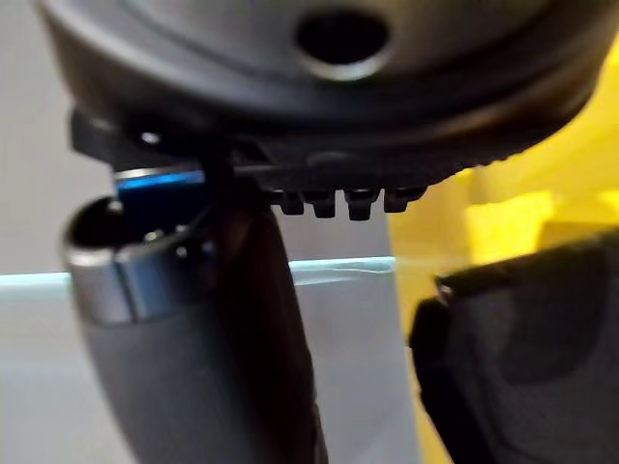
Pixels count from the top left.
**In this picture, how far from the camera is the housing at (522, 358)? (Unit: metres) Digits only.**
0.086

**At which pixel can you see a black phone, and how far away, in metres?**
no black phone in this image

